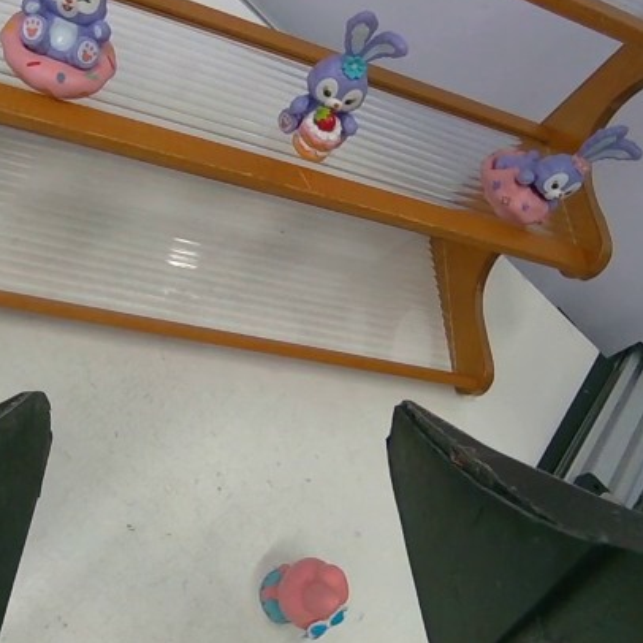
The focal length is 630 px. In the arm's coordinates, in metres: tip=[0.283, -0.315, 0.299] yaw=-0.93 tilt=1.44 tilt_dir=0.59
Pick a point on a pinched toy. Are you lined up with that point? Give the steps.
Pinched toy: at (320, 119)
Going straight down, the gripper lands at: (61, 590)
Error right in the image ~ 0.090 m
Error up in the image ~ 0.246 m
Image right, in the arm's axes = (cos(yaw), sin(yaw)) = (cos(-0.93), sin(-0.93)) = (0.598, -0.802)
Image up, in the arm's axes = (-sin(yaw), cos(yaw)) = (0.802, 0.598)
Move = error right * image right + error up * image up = 0.090 * (0.598, -0.802) + 0.246 * (0.802, 0.598) = (0.251, 0.075) m
Goal = tip + move = (0.283, -0.315) + (0.251, 0.075) = (0.534, -0.240) m
Length of the move = sqrt(0.251**2 + 0.075**2) = 0.262 m
Lined up (within 0.02 m)? 0.262 >= 0.02, so no
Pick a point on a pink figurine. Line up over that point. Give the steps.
Pink figurine: at (306, 593)
Going straight down, the gripper lands at: (61, 590)
Error right in the image ~ 0.140 m
Error up in the image ~ 0.002 m
Image right, in the arm's axes = (cos(yaw), sin(yaw)) = (cos(-0.93), sin(-0.93)) = (0.598, -0.802)
Image up, in the arm's axes = (-sin(yaw), cos(yaw)) = (0.802, 0.598)
Move = error right * image right + error up * image up = 0.140 * (0.598, -0.802) + 0.002 * (0.802, 0.598) = (0.085, -0.111) m
Goal = tip + move = (0.283, -0.315) + (0.085, -0.111) = (0.368, -0.426) m
Length of the move = sqrt(0.085**2 + (-0.111)**2) = 0.140 m
Lined up before moving (within 0.02 m)? 0.140 >= 0.02, so no
